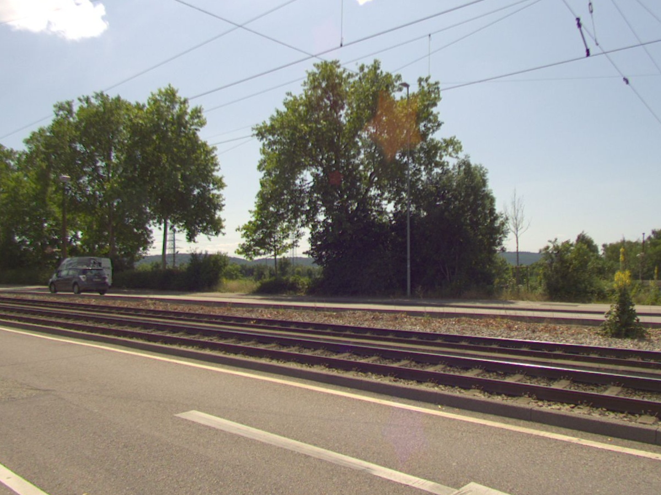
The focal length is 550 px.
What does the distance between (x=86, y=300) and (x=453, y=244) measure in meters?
19.1

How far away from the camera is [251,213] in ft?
125

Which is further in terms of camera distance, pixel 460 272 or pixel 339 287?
pixel 339 287

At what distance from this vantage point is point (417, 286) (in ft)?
107

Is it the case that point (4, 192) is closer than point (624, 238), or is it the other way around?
point (624, 238)

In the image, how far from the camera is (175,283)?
4427cm

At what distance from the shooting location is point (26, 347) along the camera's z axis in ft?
35.5

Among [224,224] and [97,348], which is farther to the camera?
[224,224]

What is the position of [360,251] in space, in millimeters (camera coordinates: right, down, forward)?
(1795, 275, 33117)

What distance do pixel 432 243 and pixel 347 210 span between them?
6.36 m

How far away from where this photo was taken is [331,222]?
36266 mm

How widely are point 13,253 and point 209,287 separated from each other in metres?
38.5

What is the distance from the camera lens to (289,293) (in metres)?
37.4

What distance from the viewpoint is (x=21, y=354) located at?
9636mm

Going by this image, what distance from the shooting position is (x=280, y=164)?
109 feet

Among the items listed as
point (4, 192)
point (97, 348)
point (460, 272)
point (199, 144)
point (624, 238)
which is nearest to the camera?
point (97, 348)

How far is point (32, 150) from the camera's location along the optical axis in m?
47.4

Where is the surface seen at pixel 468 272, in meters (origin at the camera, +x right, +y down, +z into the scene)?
(7.76, 1.38, 30.86)

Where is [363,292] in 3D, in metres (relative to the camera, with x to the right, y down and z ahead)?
(1.96, 2.62, 32.74)

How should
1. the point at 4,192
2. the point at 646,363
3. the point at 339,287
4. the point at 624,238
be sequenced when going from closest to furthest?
the point at 646,363, the point at 624,238, the point at 339,287, the point at 4,192

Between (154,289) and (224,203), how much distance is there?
8.94 metres

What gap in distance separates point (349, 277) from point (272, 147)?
8903 millimetres

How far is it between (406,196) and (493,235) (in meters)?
8.42
